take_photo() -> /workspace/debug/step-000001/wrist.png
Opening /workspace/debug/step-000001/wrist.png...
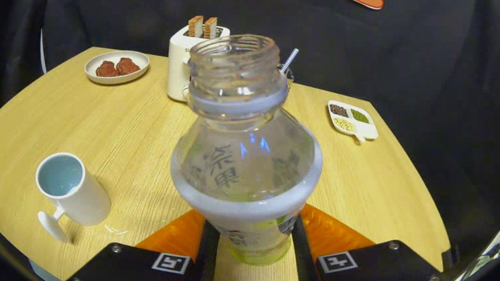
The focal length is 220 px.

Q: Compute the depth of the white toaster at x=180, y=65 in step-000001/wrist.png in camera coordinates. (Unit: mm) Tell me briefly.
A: I'd say 396 millimeters.
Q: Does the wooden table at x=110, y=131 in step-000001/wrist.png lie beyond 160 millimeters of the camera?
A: Yes.
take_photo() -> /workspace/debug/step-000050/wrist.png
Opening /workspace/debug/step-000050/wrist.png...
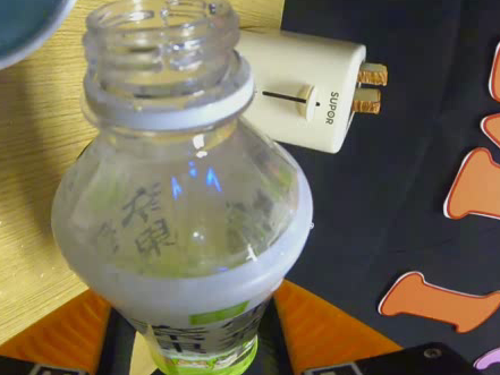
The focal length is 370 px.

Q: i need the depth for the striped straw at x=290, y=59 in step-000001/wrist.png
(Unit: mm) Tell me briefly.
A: Approximately 541 millimeters.
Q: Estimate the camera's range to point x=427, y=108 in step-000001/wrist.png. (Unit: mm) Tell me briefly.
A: 709 millimeters.
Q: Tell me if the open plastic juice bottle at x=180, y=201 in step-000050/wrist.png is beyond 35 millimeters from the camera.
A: Yes.
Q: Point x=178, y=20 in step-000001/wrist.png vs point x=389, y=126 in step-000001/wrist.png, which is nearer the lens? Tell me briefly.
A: That would be point x=178, y=20 in step-000001/wrist.png.
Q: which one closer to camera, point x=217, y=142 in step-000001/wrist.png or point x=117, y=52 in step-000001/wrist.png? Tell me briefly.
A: Point x=217, y=142 in step-000001/wrist.png, it seems.
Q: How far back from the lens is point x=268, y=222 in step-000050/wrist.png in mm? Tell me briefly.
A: Maybe 84 millimeters.
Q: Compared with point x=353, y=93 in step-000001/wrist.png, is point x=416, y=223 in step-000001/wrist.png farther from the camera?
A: No.
